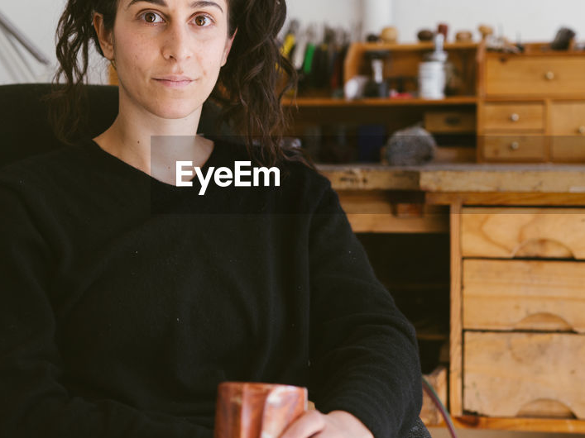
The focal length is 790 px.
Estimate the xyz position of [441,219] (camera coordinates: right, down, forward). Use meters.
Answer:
(0.25, 0.00, 1.33)

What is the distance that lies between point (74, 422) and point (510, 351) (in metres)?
0.75

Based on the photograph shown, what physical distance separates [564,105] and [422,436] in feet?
3.66

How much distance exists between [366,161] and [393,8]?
44cm

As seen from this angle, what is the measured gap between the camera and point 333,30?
1.99 m

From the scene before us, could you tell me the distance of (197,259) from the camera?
0.87 metres

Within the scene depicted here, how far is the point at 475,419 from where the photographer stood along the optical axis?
4.18 feet

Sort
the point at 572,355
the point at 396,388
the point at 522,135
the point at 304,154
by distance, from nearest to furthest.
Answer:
the point at 396,388, the point at 304,154, the point at 572,355, the point at 522,135

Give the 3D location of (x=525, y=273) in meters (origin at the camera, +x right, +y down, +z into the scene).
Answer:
(0.37, 0.09, 1.26)

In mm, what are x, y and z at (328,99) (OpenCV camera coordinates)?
(86, -280, 1847)

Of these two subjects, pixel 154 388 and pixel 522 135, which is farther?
pixel 522 135

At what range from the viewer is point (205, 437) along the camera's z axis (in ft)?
2.44

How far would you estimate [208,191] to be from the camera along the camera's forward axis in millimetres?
915

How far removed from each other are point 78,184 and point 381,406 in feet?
1.29

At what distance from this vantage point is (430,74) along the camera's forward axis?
1782mm

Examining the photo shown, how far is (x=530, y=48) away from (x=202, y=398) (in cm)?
126

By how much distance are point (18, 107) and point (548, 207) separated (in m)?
0.80

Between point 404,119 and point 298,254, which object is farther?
point 404,119

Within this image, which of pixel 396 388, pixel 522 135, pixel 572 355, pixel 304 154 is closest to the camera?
pixel 396 388

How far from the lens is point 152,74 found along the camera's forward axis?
859mm

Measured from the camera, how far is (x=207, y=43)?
0.87 metres

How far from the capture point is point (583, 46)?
1719mm
